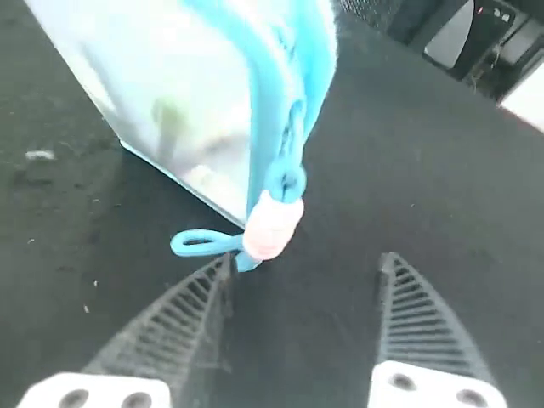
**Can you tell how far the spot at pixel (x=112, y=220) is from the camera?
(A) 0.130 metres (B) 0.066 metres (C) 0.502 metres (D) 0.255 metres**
D

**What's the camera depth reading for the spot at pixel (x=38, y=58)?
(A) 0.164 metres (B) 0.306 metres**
B

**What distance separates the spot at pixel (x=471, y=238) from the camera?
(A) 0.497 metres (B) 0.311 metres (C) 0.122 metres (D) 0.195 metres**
B

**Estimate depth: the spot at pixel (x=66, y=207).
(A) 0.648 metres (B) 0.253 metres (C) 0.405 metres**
B

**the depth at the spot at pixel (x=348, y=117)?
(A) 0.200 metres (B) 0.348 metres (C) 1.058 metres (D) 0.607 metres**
B

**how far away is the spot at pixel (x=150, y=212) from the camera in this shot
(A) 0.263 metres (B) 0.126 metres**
A

